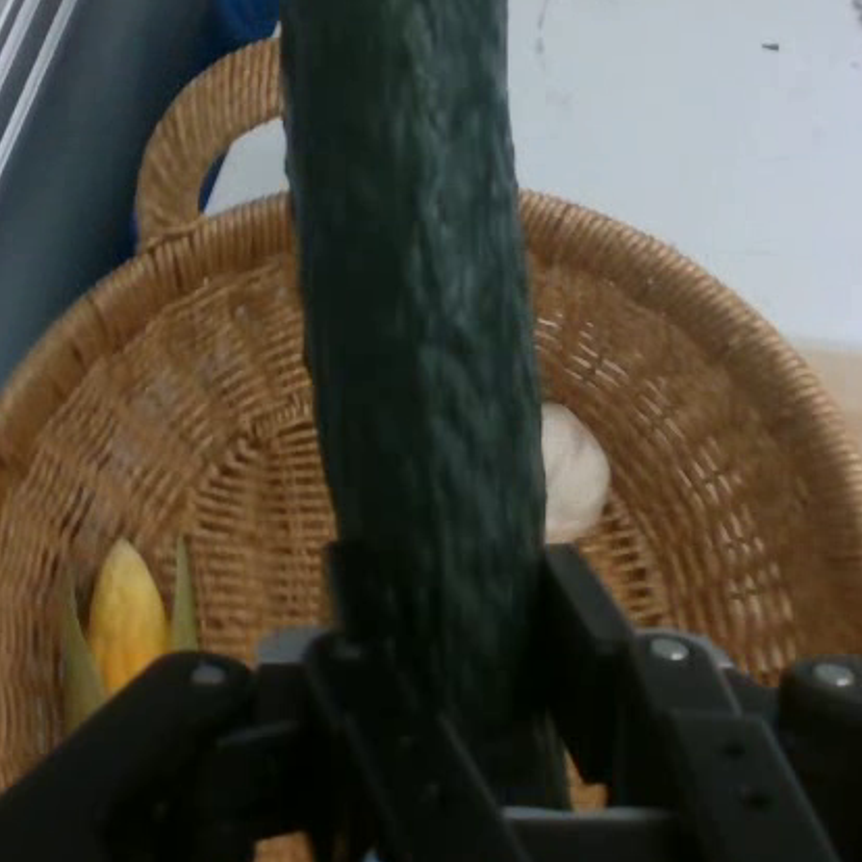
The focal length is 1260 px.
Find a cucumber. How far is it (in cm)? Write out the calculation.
Location: (400, 146)
Edges: (307, 355), (531, 338)
Span in the image = √((531 − 307)² + (355 − 338)²) = 225 px
Real span ≈ 2.8 cm
Distance = focal length × real span ÷ span in the image = 1260 × 2.8 ÷ 225 = 15.7 cm
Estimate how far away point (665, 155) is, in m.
0.45
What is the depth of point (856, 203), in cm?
43.1
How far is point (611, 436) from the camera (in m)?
0.40
